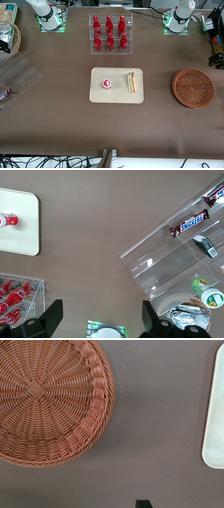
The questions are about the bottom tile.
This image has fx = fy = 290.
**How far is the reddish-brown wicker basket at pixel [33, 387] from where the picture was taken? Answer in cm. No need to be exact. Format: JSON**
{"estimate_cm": 54}

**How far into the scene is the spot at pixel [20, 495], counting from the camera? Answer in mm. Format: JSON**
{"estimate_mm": 626}

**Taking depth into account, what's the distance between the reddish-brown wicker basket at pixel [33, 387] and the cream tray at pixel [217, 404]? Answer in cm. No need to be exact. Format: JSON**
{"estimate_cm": 37}

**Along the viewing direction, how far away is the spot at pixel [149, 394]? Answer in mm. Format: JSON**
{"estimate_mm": 587}

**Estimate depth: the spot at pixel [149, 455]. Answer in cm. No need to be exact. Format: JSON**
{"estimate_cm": 63}

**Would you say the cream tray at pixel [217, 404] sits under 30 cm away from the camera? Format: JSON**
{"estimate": false}

